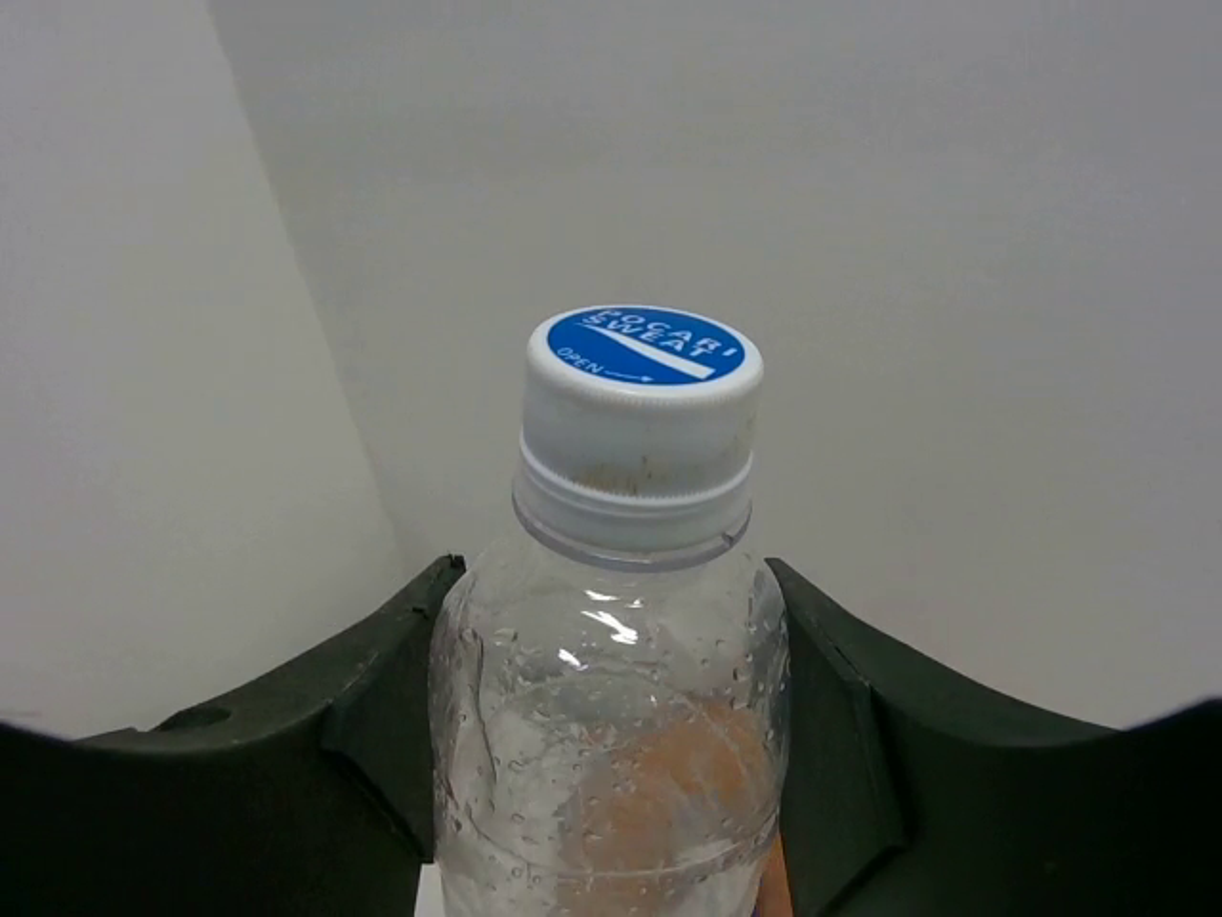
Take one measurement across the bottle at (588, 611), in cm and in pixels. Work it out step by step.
Real size ≈ 5.2 cm
Endpoints: (443, 611), (781, 611)
Size in the image = 781 − 443 = 338 px
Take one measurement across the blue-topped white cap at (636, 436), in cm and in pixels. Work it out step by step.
Real size ≈ 3.6 cm
Endpoints: (627, 550), (648, 306)
Size in the image = √((648 − 627)² + (550 − 306)²) = 245 px
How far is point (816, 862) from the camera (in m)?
0.099
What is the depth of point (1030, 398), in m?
0.384
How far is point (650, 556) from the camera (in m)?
0.102
